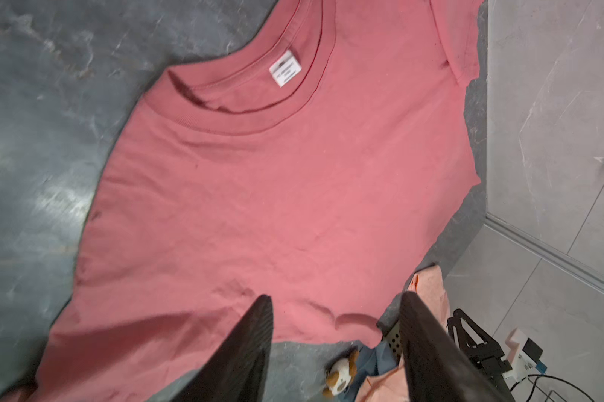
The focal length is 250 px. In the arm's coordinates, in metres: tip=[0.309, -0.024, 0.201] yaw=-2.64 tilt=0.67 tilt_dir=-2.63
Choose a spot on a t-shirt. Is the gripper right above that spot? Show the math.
T-shirt: at (273, 185)
Spot straight below the gripper: (203, 147)
Gap right in the picture ≈ 0.062 m
Gap up in the picture ≈ -0.060 m
Picture right, in the arm's axes = (cos(yaw), sin(yaw)) = (cos(-2.64), sin(-2.64)) = (-0.877, -0.481)
Picture up, in the arm's axes = (-sin(yaw), cos(yaw)) = (0.481, -0.877)
Move = gap right × picture right + gap up × picture up = 0.062 × (-0.877, -0.481) + (-0.060) × (0.481, -0.877) = (-0.083, 0.023) m
Target = tip + move = (0.309, -0.024) + (-0.083, 0.023) = (0.226, -0.001) m
Length of the move = √((-0.083)² + 0.023²) = 0.086 m
Lined up (within 0.02 m)? 0.086 ≥ 0.02, so no
